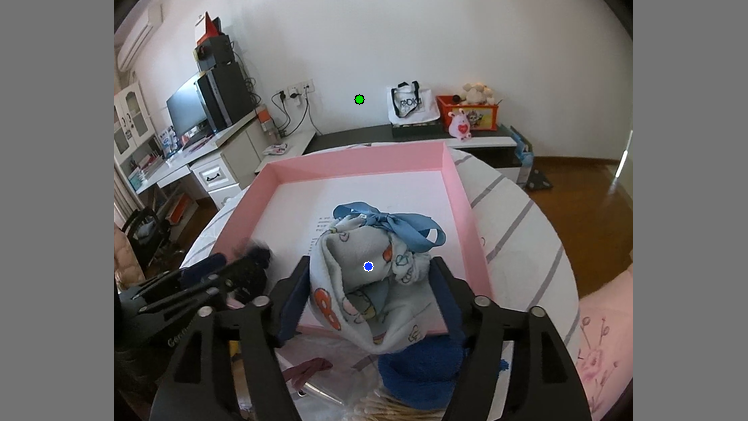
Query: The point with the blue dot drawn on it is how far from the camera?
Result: That's 0.105 m.
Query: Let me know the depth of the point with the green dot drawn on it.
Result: 1.095 m from the camera.
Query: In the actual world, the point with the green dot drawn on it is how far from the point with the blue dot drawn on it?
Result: Around 1.205 m, point to point.
